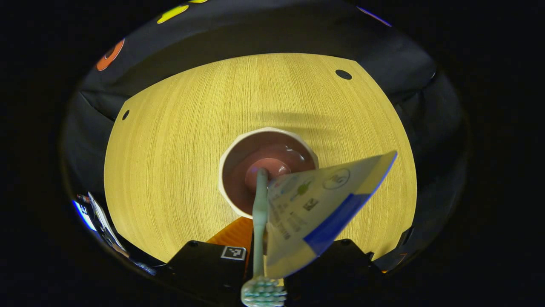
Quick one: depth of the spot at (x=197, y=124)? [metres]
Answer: Depth: 0.324 m.
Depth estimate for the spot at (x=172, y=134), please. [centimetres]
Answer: Maybe 32.1 cm.
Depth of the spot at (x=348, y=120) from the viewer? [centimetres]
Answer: Around 32.6 cm.
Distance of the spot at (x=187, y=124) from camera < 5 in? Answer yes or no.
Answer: No
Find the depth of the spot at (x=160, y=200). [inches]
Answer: Estimated at 11.2 in.
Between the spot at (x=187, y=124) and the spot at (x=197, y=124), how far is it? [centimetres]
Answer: They're about 3.6 cm apart.
